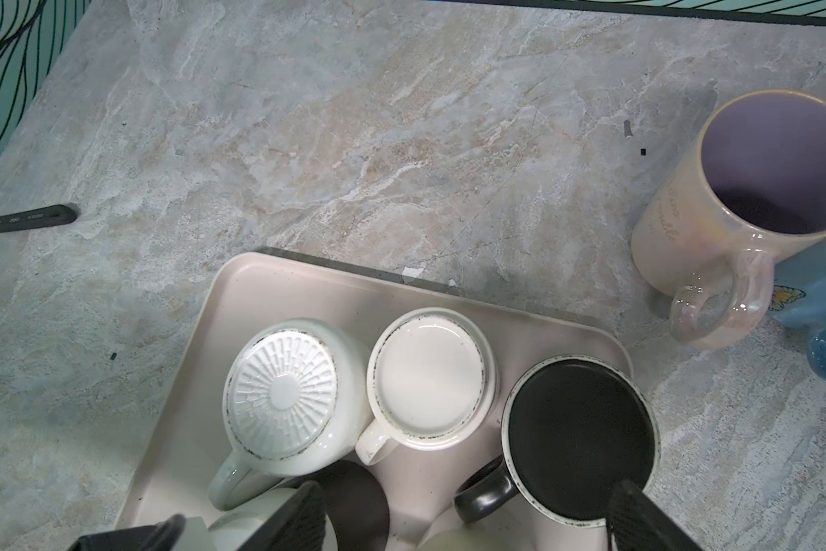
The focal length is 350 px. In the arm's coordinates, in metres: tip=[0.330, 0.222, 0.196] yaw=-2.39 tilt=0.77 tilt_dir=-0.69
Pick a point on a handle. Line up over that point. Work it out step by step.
Handle: at (751, 262)
Spot straight below the gripper: (491, 445)
Error right in the image ~ 0.148 m
Error up in the image ~ 0.094 m
Image right, in the arm's axes = (cos(yaw), sin(yaw)) = (cos(-2.39), sin(-2.39)) = (-0.731, -0.683)
Image up, in the arm's axes = (-sin(yaw), cos(yaw)) = (0.683, -0.731)
Move = error right * image right + error up * image up = 0.148 * (-0.731, -0.683) + 0.094 * (0.683, -0.731) = (-0.044, -0.170) m
New position = tip + move = (0.330, 0.222) + (-0.044, -0.170) = (0.286, 0.052) m
Length of the move = sqrt((-0.044)**2 + (-0.170)**2) = 0.176 m
Lined up before the move (within 0.02 m)? 0.176 >= 0.02, so no
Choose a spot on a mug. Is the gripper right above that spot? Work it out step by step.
Mug: at (771, 181)
Spot straight below the gripper: (491, 445)
Error right in the image ~ 0.200 m
Error up in the image ~ 0.165 m
Image right, in the arm's axes = (cos(yaw), sin(yaw)) = (cos(-2.39), sin(-2.39)) = (-0.731, -0.683)
Image up, in the arm's axes = (-sin(yaw), cos(yaw)) = (0.683, -0.731)
Move = error right * image right + error up * image up = 0.200 * (-0.731, -0.683) + 0.165 * (0.683, -0.731) = (-0.034, -0.257) m
New position = tip + move = (0.330, 0.222) + (-0.034, -0.257) = (0.296, -0.035) m
Length of the move = sqrt((-0.034)**2 + (-0.257)**2) = 0.259 m
Lined up (within 0.02 m)? 0.259 >= 0.02, so no
